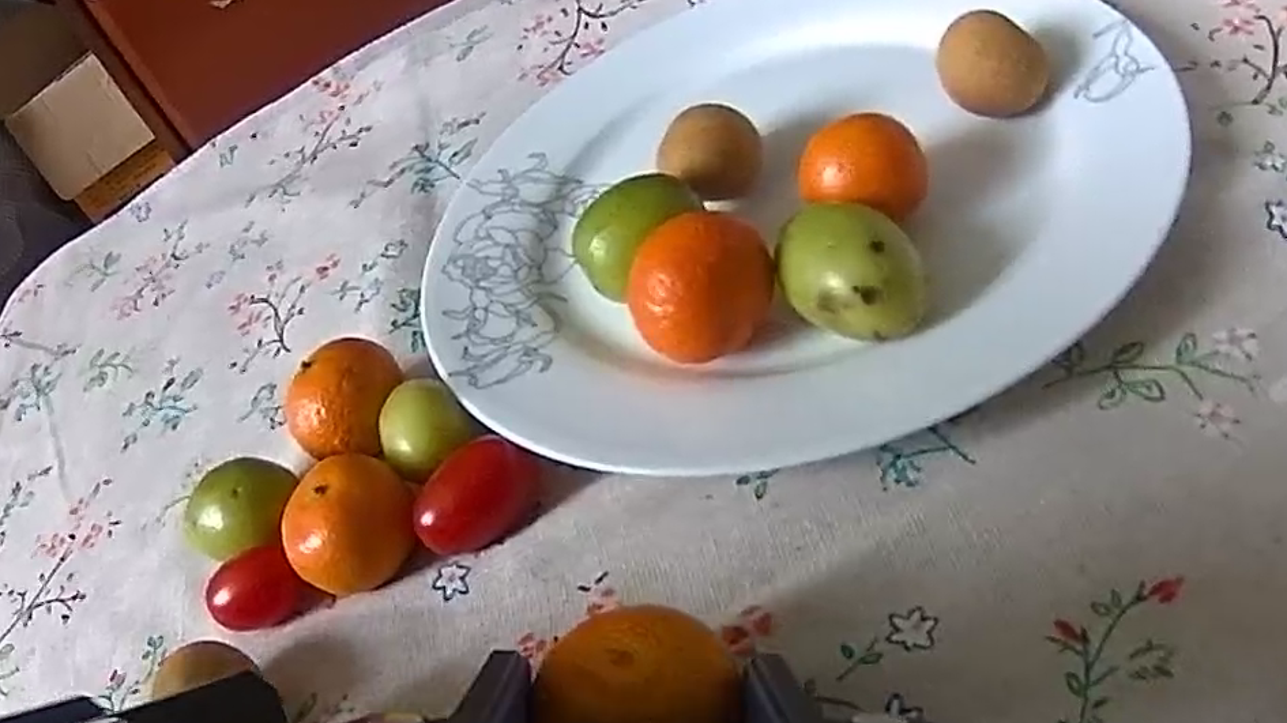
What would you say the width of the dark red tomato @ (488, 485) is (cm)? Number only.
2.1
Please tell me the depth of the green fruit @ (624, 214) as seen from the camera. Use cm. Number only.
23.1
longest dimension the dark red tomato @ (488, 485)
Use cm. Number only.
3.0
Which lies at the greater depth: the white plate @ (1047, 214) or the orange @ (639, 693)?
white plate
